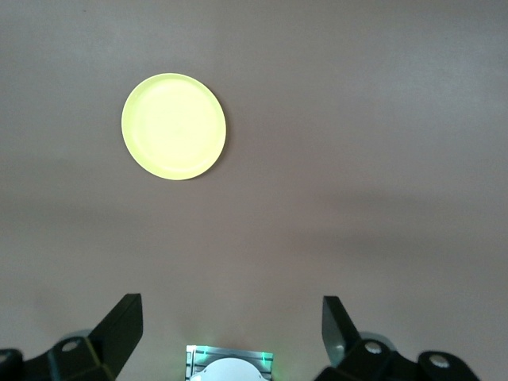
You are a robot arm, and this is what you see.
Does the yellow plate measure wider than 3 inches across?
=> yes
Estimate the distance between the camera and the yellow plate. Round it.
=> 22 inches from the camera.
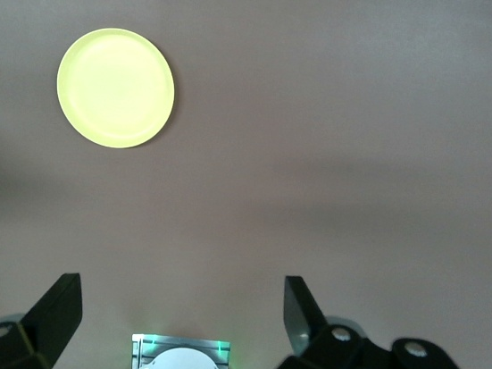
Estimate the distance between the camera and the yellow plate. Round it.
=> 22 inches from the camera.
